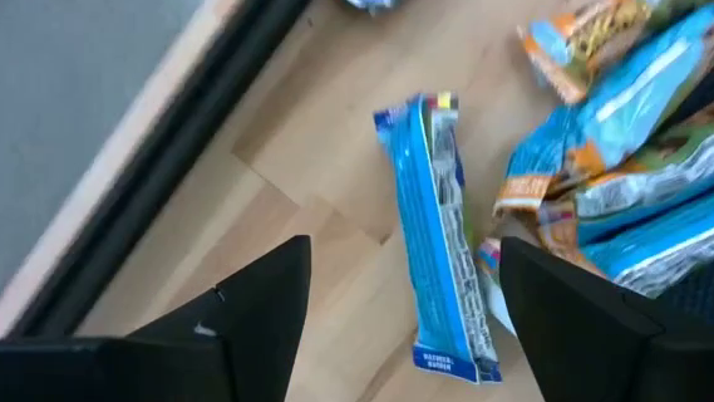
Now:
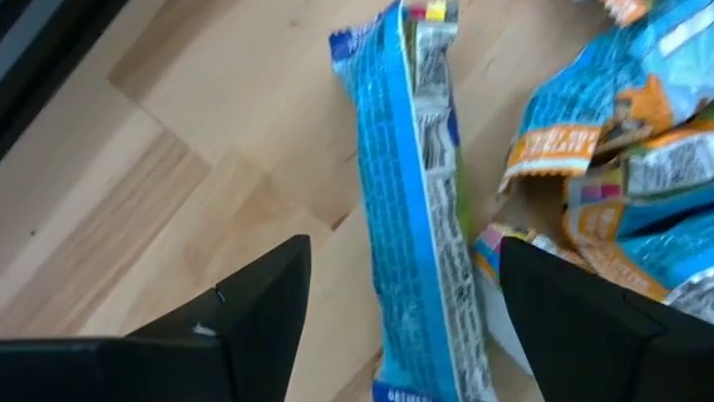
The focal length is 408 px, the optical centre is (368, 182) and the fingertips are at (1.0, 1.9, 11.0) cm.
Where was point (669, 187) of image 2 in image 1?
[603, 212]
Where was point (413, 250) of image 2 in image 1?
[435, 257]
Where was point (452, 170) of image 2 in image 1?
[459, 204]
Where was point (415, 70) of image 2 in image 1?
[432, 144]
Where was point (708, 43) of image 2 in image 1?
[628, 113]
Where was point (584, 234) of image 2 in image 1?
[557, 242]
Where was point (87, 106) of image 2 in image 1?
[217, 169]
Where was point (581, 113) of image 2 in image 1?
[540, 166]
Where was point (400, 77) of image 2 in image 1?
[422, 149]
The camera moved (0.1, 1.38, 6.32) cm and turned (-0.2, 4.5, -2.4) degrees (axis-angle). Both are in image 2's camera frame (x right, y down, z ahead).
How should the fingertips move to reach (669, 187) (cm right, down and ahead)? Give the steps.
Same point in image 1: (603, 212)
Lens distortion: small
Corrected for the turn = (603, 212) rotated by (0.2, -4.5, 2.4) degrees = (561, 218)
Shift in x = 561 - 669 = -108 px
Pixels from centre = 561 - 368 = 193 px
Depth = (focal length * move right - pixels from centre * move ahead) / shift = (408 * 0.1 - 193 * 6.32) / (-108) = (40.8 - 1219.76) / (-108) = -1178.96 / (-108) = 10.9 cm
Right of the camera = (x - centre x) * depth / focal length = (669 - 368) * 10.9 / 408 = 8.0 cm
Down from the camera = (y - centre y) * depth / focal length = (187 - 182) * 10.9 / 408 = 0.1 cm
From the fingertips = (right, down, depth) - fingertips = (8.0, 0.1, 10.9) - (1.0, 1.9, 11.0) = (7.0, -1.8, -0.1) cm
Would the fingertips close on that exact spot? no
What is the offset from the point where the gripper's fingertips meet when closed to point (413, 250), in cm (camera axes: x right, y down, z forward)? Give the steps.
Same point in image 1: (435, 257)
Lens distortion: small
Corrected for the turn = (435, 257) rotated by (0.2, -4.5, 2.4) degrees = (399, 257)
Shift in x = 399 - 413 = -14 px
Pixels from centre = 399 - 368 = 31 px
Depth = (focal length * move right - pixels from centre * move ahead) / shift = (408 * 0.1 - 31 * 6.32) / (-14) = (40.8 - 195.92) / (-14) = -155.12 / (-14) = 11.1 cm
Right of the camera = (x - centre x) * depth / focal length = (413 - 368) * 11.1 / 408 = 1.2 cm
Down from the camera = (y - centre y) * depth / focal length = (250 - 182) * 11.1 / 408 = 1.8 cm
From the fingertips = (right, down, depth) - fingertips = (1.2, 1.8, 11.1) - (1.0, 1.9, 11.0) = (0.2, -0.1, 0.1) cm
Would the fingertips close on that exact spot? yes
